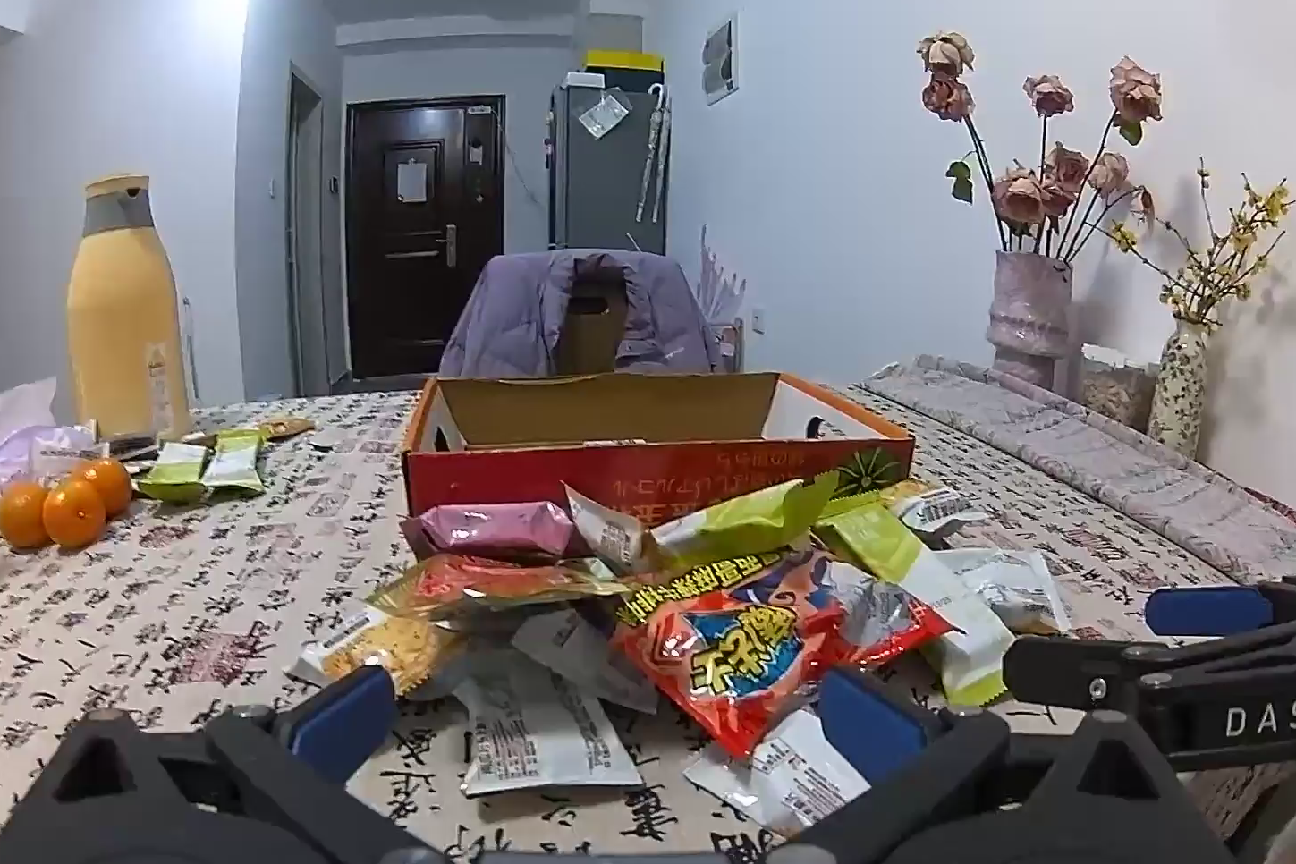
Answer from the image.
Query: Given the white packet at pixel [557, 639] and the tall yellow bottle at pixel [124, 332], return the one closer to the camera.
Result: The white packet
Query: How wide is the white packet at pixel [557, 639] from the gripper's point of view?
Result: 22 millimetres
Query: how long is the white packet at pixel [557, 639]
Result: 61 millimetres
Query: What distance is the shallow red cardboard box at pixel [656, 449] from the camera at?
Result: 377 millimetres
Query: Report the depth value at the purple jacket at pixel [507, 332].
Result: 1356 millimetres
